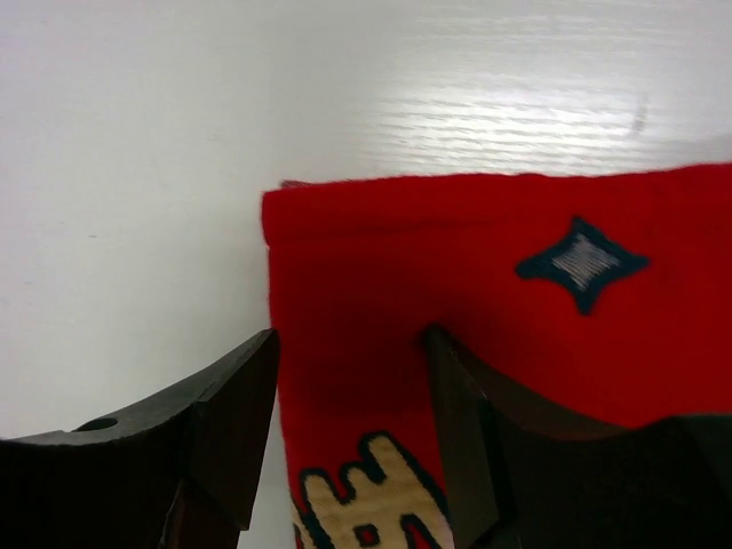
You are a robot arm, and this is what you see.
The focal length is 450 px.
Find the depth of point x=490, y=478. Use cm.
7.2 cm
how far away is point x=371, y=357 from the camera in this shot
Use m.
0.160 m
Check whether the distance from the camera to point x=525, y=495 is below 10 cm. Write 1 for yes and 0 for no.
1
